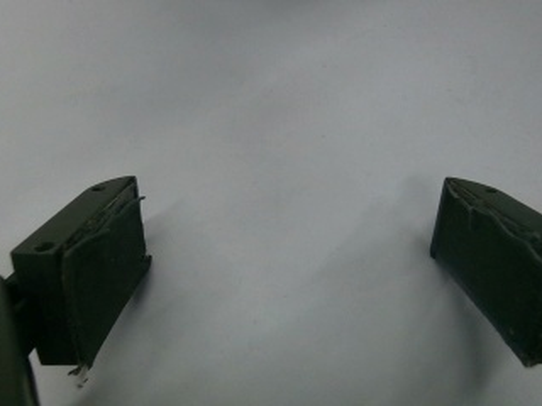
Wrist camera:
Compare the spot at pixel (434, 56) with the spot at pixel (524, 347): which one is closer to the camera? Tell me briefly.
That's the spot at pixel (524, 347).
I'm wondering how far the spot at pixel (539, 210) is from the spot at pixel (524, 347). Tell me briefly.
It comes to 2.4 inches.
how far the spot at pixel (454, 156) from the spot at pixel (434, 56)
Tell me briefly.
Close to 1.7 inches.
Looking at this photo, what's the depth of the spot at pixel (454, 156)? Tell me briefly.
Approximately 4.6 inches.
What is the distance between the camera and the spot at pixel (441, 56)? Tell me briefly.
5.4 inches or so.
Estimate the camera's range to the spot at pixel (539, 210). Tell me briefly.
Close to 4.3 inches.
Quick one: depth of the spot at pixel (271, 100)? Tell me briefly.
The depth is 4.9 inches.
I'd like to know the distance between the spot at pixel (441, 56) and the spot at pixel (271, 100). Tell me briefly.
Roughly 2.6 inches in a straight line.
